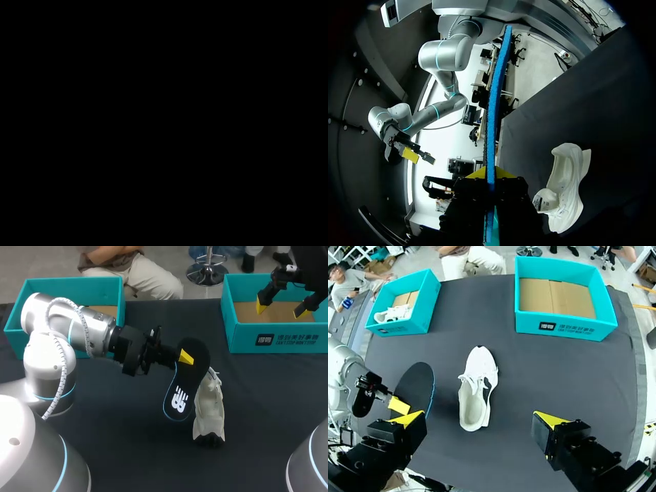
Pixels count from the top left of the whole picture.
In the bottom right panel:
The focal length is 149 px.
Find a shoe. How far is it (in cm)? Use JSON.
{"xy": [476, 387], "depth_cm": 40.4}
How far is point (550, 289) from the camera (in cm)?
55.9
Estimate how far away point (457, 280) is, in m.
0.707
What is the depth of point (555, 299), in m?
0.541
